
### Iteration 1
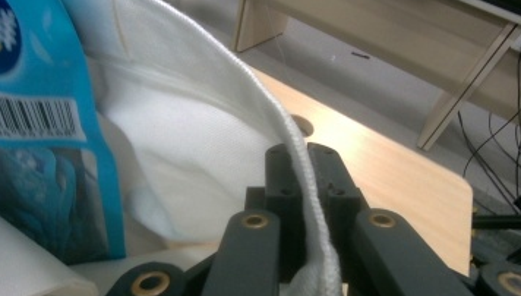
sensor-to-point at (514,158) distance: 1.8 metres

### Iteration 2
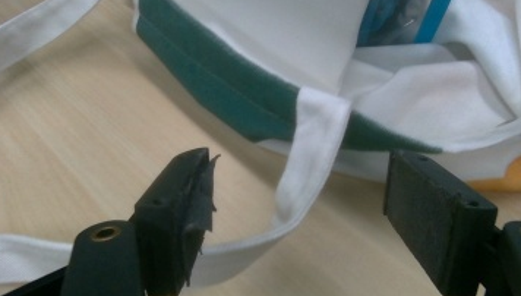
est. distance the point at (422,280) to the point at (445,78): 0.1 metres
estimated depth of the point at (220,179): 0.2 metres
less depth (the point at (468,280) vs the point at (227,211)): The point at (468,280)
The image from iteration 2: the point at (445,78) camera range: 0.2 metres
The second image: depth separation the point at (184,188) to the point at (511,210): 0.1 metres
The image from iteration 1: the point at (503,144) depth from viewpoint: 1.9 metres
